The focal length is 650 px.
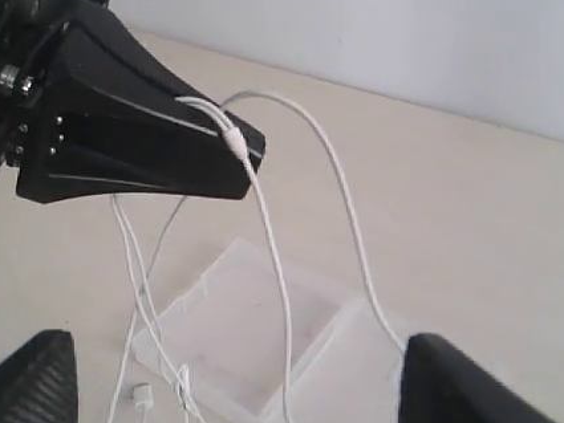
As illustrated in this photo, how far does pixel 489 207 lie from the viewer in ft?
1.722

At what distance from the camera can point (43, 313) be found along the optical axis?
0.441 metres

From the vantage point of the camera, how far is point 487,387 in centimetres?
9.8

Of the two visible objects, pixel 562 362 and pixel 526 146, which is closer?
pixel 562 362

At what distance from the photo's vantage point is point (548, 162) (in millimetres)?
569

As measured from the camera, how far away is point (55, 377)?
0.338 ft

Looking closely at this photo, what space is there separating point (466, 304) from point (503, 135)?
21.2 centimetres

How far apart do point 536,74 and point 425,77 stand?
95mm

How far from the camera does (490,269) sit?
47.3cm

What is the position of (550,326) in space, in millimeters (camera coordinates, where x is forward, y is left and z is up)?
(433, -170, -73)

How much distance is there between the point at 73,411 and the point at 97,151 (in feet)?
0.349

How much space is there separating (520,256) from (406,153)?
14.3cm

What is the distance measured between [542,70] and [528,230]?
5.30 inches

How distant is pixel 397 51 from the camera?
0.598 metres

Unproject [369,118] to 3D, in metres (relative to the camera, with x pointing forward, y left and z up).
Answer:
(0.625, -0.083, 0.088)

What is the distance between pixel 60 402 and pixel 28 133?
4.46 inches

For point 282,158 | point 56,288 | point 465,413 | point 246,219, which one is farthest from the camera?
point 282,158

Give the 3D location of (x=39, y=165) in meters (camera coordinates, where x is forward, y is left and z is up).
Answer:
(0.203, 0.077, 0.015)

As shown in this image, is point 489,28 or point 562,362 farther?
point 489,28

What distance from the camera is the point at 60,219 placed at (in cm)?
51.6

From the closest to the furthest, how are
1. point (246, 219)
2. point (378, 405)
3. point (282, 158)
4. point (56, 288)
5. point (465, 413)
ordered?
point (465, 413) < point (378, 405) < point (56, 288) < point (246, 219) < point (282, 158)

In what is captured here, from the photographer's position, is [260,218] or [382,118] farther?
[382,118]

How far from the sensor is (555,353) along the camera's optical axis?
1.371 feet
